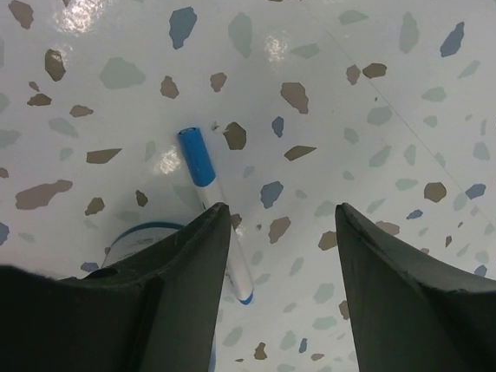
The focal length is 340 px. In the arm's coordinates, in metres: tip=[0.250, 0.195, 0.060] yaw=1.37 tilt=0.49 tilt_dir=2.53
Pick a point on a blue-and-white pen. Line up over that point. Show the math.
Blue-and-white pen: at (193, 146)
Spot straight below the gripper: (262, 162)
Gap right in the image ≈ -0.037 m
Gap up in the image ≈ 0.015 m
Image right, in the arm's axes = (cos(yaw), sin(yaw)) = (cos(1.37), sin(1.37)) = (0.199, 0.980)
Image up, in the arm's axes = (-sin(yaw), cos(yaw)) = (-0.980, 0.199)
Move = gap right × image right + gap up × image up = -0.037 × (0.199, 0.980) + 0.015 × (-0.980, 0.199) = (-0.022, -0.033) m
New position = tip + move = (0.250, 0.195) + (-0.022, -0.033) = (0.228, 0.162) m
Distance to move = √((-0.022)² + (-0.033)²) = 0.040 m
Already lined up (within 0.02 m)? 0.040 ≥ 0.02, so no
